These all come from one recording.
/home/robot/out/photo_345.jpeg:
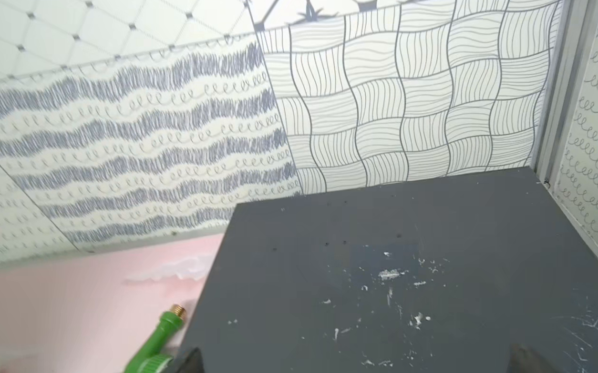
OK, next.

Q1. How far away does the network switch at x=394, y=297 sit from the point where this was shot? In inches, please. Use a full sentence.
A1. Relative to the camera, the network switch at x=394, y=297 sits at a depth of 13.1 inches.

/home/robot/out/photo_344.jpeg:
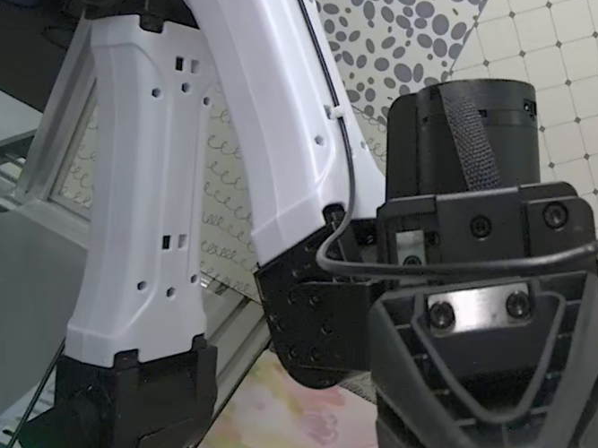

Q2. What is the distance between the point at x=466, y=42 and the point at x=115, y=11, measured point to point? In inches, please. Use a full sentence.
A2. In the real scene, the point at x=466, y=42 and the point at x=115, y=11 are separated by 13.9 inches, point to point.

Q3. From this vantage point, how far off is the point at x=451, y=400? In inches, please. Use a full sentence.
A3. From where the picture was taken, the point at x=451, y=400 is about 4.9 inches away.

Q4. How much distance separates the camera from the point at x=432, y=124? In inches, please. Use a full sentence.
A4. The camera sees the point at x=432, y=124 at a depth of 9.8 inches.

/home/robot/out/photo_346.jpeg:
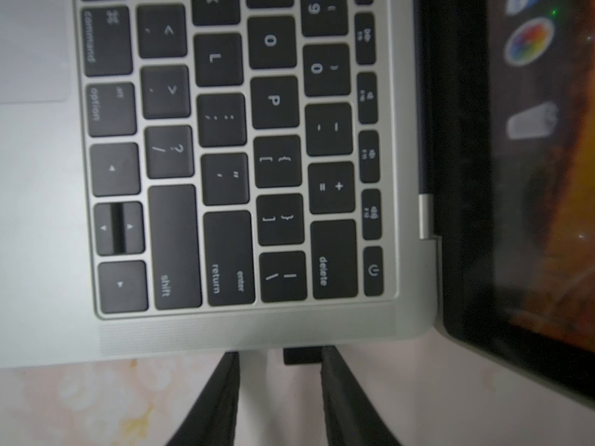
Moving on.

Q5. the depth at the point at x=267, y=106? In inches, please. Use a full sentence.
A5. The point at x=267, y=106 appears at a camera distance of 3.4 inches.

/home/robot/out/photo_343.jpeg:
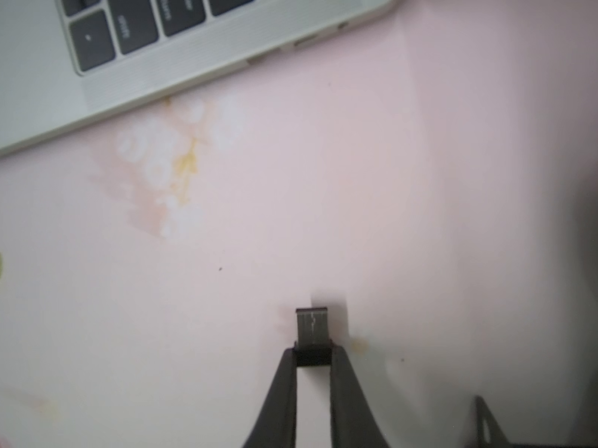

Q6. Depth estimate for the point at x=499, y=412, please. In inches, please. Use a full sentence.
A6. The estimated depth of the point at x=499, y=412 from the camera is 3.6 inches.

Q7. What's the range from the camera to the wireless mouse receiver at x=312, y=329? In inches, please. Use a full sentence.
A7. The depth of the wireless mouse receiver at x=312, y=329 is 3.7 inches.

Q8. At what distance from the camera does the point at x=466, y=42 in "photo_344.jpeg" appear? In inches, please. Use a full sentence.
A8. The camera sees the point at x=466, y=42 in "photo_344.jpeg" at a depth of 24.2 inches.

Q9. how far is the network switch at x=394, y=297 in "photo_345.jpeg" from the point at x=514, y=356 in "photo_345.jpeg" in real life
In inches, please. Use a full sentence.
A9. The segment joining the point at x=514, y=356 in "photo_345.jpeg" and the network switch at x=394, y=297 in "photo_345.jpeg" has a length of 10.2 inches.

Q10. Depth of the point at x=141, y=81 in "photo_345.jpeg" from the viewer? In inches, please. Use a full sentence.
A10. The distance from the camera to the point at x=141, y=81 in "photo_345.jpeg" comes out to 17.8 inches.

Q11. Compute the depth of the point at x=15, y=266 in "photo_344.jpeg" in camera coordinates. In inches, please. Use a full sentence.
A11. The z-distance from the camera to the point at x=15, y=266 in "photo_344.jpeg" is 28.0 inches.

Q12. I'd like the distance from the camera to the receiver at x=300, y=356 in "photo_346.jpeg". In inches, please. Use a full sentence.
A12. The range from the camera to the receiver at x=300, y=356 in "photo_346.jpeg" is 3.8 inches.

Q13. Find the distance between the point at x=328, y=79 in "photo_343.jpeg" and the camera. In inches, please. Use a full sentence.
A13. Relative to the camera, the point at x=328, y=79 in "photo_343.jpeg" sits at a depth of 3.5 inches.

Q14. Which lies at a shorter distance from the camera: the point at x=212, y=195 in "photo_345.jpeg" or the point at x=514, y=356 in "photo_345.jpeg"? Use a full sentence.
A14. Of the two, the point at x=212, y=195 in "photo_345.jpeg" and the point at x=514, y=356 in "photo_345.jpeg", the one nearest the camera is the point at x=514, y=356 in "photo_345.jpeg".

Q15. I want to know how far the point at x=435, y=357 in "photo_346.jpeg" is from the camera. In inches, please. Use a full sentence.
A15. The point at x=435, y=357 in "photo_346.jpeg" sits 4.3 inches from the camera.

